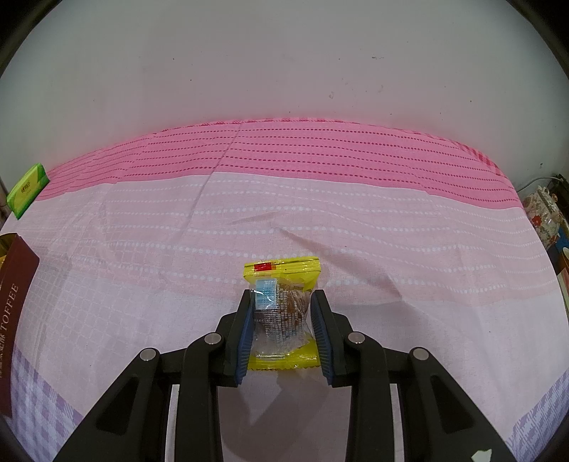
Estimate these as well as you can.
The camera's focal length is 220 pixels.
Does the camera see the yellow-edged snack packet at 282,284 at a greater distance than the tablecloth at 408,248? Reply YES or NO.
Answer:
NO
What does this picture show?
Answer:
It shows a black gripper with its two fingers on either side of a small yellow-ended clear packet, above a table with a pink cloth.
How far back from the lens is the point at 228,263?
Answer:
around 14.4 cm
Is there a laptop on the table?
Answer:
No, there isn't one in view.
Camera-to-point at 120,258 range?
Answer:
around 14.7 cm
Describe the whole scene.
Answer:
A black two-fingered gripper reaches over a table covered with a pale pink cloth that has a darker pink striped band along its far side, and a small clear packet with yellow ends is between its fingers. A dark brown box with the word TOFFEE on it is partly visible at the left edge, with a green and yellow object beyond it. Some other items are partly in view at the right edge, and a plain grey wall is behind the table.
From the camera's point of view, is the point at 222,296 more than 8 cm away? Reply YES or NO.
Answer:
YES
